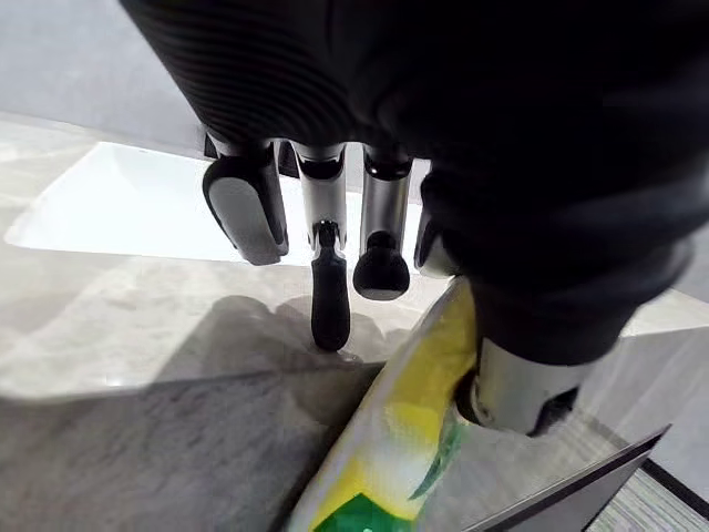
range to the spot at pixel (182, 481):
10.7 centimeters
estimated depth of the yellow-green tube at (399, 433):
10.0 centimeters
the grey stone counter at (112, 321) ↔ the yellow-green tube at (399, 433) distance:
9.2 centimeters
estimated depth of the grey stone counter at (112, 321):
10.0 centimeters
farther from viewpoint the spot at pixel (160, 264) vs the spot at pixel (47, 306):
the spot at pixel (160, 264)
